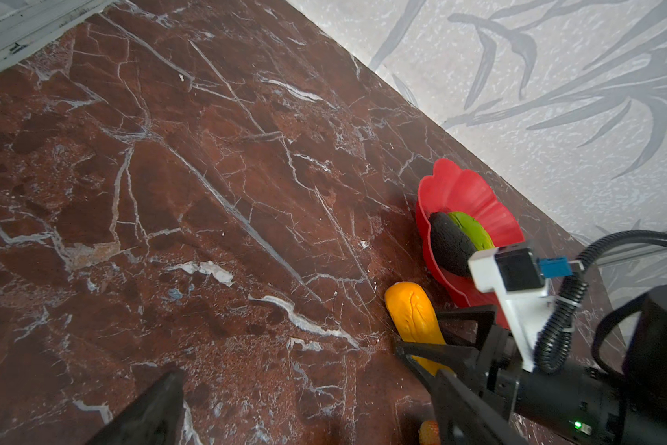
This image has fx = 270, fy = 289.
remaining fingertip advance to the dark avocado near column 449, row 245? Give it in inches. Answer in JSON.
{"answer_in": 9.8}
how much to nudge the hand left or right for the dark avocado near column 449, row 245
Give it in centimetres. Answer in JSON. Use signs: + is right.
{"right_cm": 19.7}
